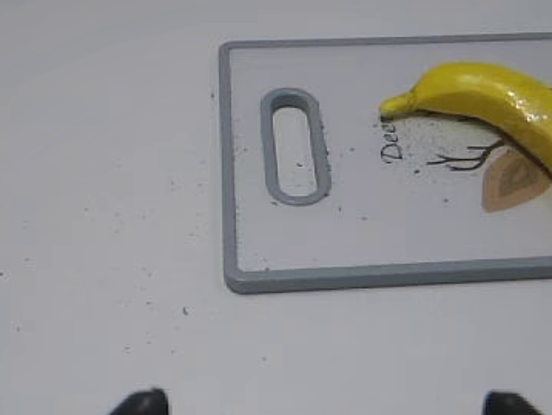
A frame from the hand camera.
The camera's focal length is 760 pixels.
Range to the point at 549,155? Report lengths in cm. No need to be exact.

about 46 cm

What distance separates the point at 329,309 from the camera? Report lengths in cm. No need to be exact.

about 41 cm

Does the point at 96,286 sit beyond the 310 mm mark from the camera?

yes

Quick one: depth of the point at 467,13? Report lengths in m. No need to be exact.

about 0.60 m

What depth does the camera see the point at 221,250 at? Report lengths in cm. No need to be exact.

about 43 cm

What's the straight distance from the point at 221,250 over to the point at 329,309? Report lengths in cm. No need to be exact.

about 7 cm

